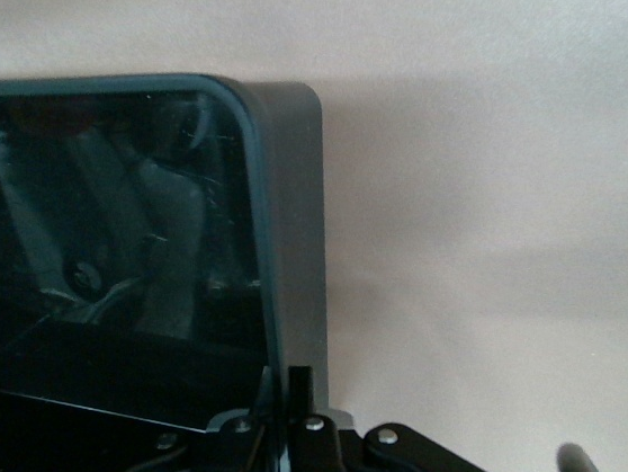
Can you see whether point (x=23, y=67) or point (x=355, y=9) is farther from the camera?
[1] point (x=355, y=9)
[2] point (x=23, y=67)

[2] point (x=23, y=67)

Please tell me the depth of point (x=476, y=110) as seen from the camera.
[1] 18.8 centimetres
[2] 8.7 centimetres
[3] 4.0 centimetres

[1] 18.8 centimetres

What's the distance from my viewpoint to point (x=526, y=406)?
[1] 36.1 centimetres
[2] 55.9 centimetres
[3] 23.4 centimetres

[3] 23.4 centimetres

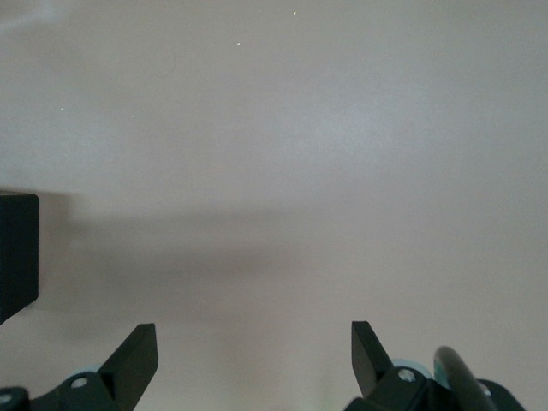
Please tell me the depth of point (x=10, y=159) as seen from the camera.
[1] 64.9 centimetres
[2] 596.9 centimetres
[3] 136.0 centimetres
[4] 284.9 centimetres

[1] 64.9 centimetres

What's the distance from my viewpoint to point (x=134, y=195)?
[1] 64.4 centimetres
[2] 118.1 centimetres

[1] 64.4 centimetres

